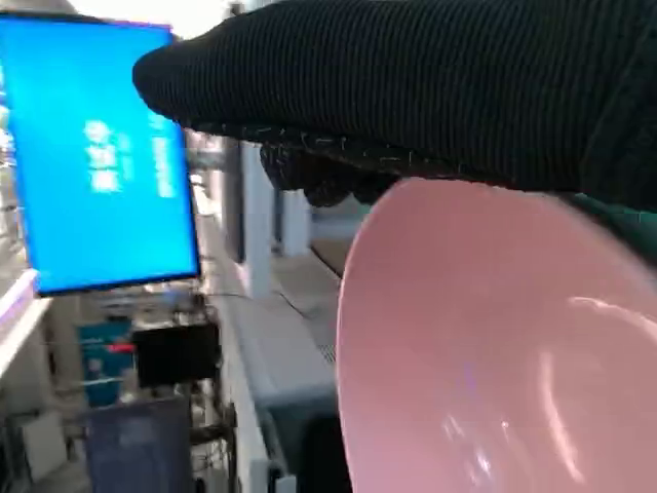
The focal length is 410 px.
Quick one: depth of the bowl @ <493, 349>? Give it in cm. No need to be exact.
18
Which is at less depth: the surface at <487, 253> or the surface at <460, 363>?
surface at <487, 253>
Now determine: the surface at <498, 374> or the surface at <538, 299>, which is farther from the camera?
surface at <498, 374>
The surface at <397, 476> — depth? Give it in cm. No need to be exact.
19
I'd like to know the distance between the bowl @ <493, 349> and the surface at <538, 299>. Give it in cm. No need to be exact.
3
